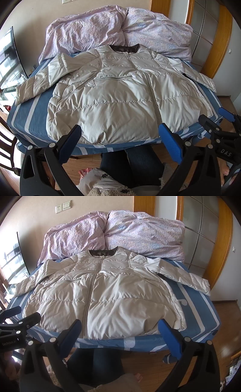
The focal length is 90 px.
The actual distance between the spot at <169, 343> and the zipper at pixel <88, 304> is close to 20.9 cm.
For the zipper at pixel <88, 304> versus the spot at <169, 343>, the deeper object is the zipper at pixel <88, 304>.
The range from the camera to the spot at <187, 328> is 22.2 cm.
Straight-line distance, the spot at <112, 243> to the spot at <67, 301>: 48.3 cm.
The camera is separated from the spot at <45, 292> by 25.2 cm.
